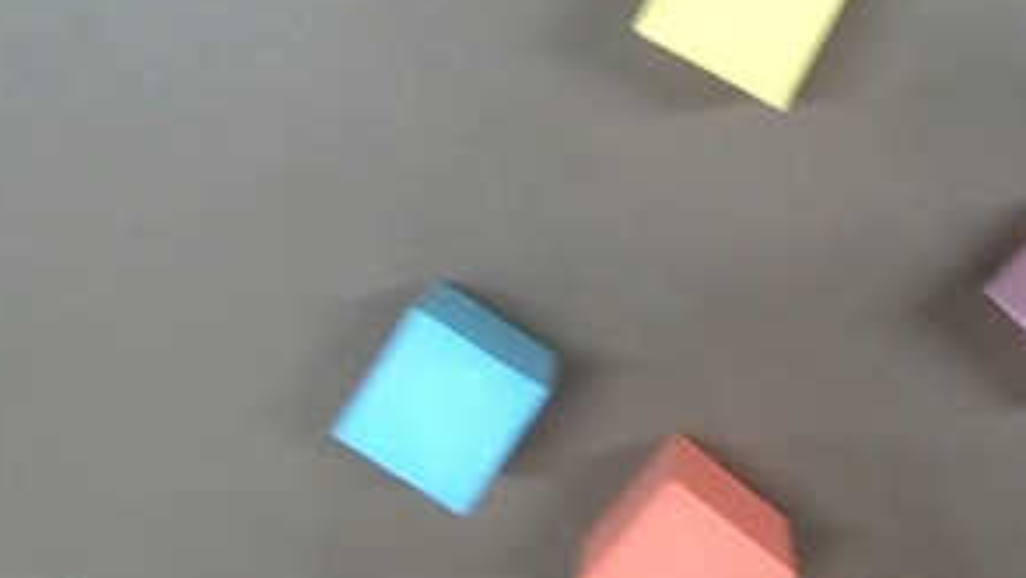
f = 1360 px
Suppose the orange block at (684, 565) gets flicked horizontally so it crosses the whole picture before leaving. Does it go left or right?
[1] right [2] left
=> 2
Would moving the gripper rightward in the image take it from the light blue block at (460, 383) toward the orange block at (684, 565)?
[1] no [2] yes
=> 2
